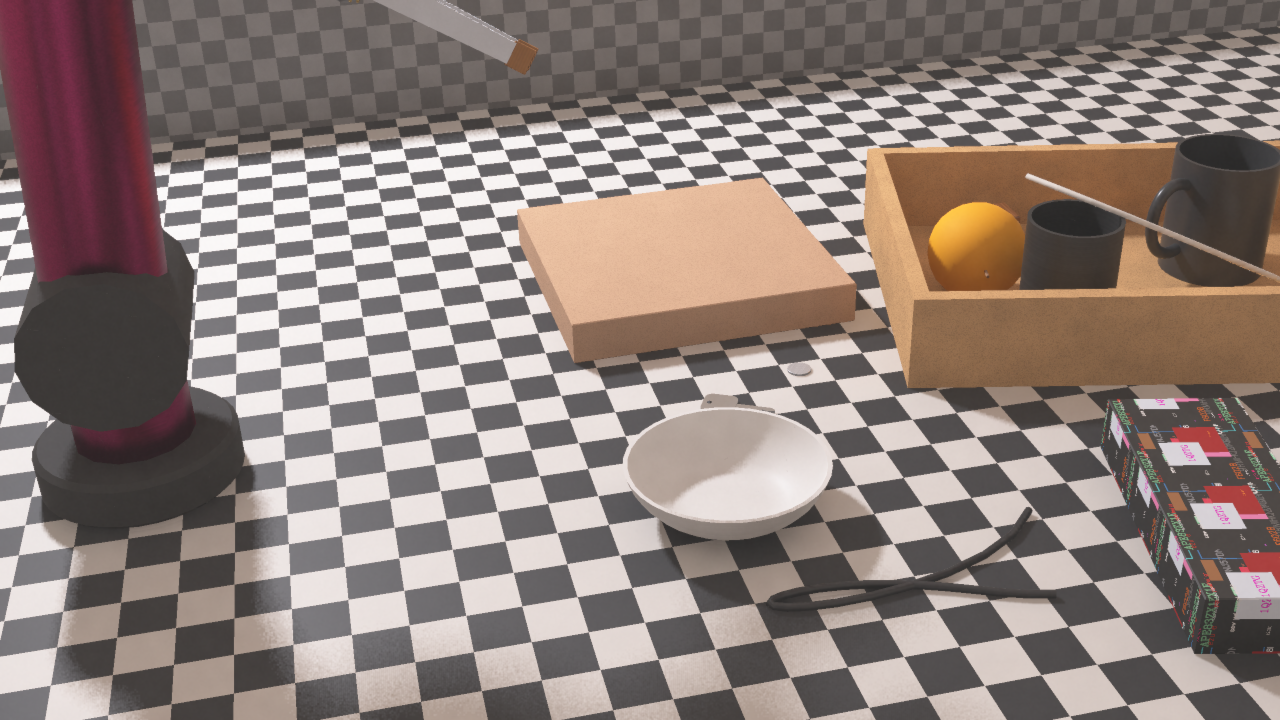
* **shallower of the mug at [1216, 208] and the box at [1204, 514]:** the box
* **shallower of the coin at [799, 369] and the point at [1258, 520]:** the point at [1258, 520]
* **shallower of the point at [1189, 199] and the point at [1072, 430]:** the point at [1072, 430]
